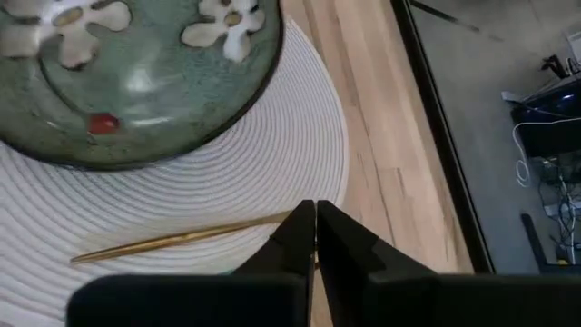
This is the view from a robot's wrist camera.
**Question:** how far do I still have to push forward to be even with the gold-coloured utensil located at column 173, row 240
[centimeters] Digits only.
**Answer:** 9.6

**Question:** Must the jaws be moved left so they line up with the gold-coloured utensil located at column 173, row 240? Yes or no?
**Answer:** Yes

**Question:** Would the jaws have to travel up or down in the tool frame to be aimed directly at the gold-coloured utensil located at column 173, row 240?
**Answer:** down

